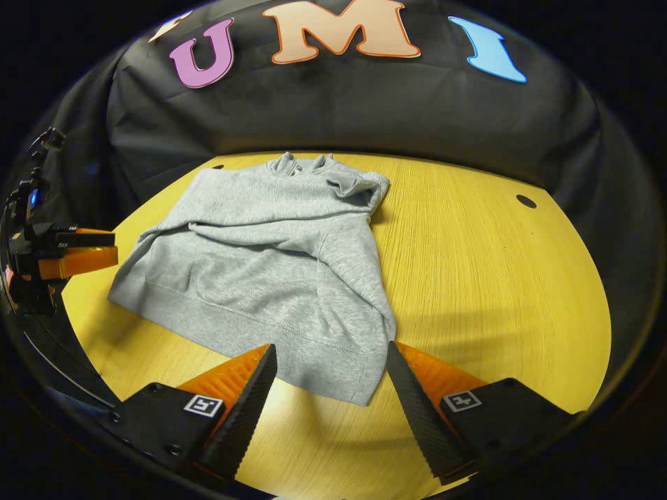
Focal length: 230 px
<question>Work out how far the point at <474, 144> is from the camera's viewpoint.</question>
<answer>About 16.2 in.</answer>
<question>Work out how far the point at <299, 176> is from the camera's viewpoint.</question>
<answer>About 15.1 in.</answer>
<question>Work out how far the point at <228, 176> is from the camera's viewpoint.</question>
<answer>About 14.3 in.</answer>
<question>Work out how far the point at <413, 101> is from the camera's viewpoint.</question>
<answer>About 15.2 in.</answer>
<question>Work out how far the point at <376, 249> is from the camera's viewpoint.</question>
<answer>About 9.8 in.</answer>
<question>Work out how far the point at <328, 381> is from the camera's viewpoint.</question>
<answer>About 6.1 in.</answer>
